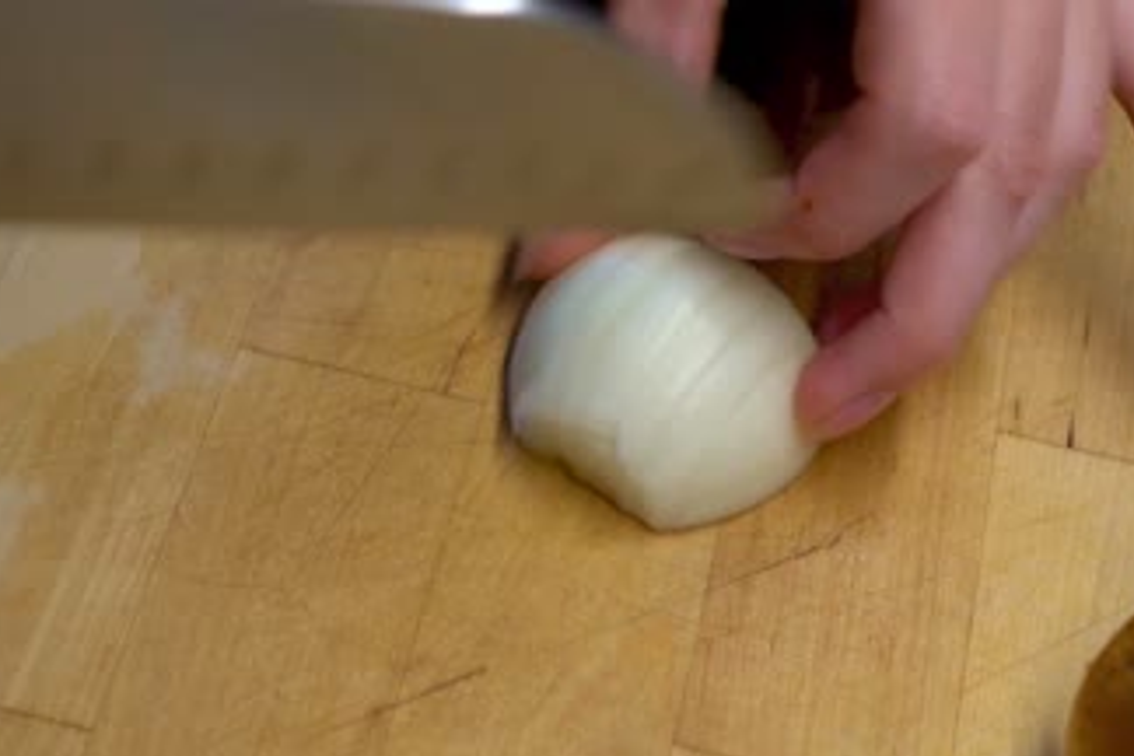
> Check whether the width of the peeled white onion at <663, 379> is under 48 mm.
No
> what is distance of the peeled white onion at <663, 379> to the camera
584 mm or so.
